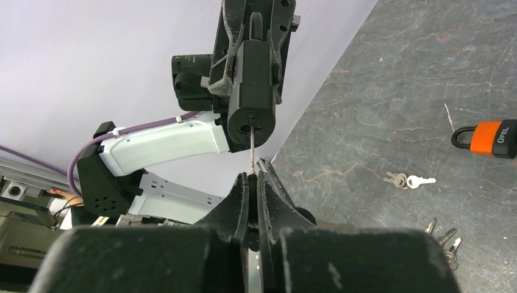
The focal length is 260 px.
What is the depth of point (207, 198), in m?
0.500
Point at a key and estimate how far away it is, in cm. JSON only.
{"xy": [415, 180], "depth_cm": 40.1}
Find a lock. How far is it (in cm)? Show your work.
Position in the image: (494, 137)
Opposite edges: (484, 121), (484, 154)
Span in the image = 154 - 121 = 33 px
Real span ≈ 4.3 cm
Distance = focal length * real span / span in the image = 260 * 4.3 / 33 = 33.9 cm
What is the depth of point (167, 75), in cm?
67.9
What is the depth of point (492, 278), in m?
0.289
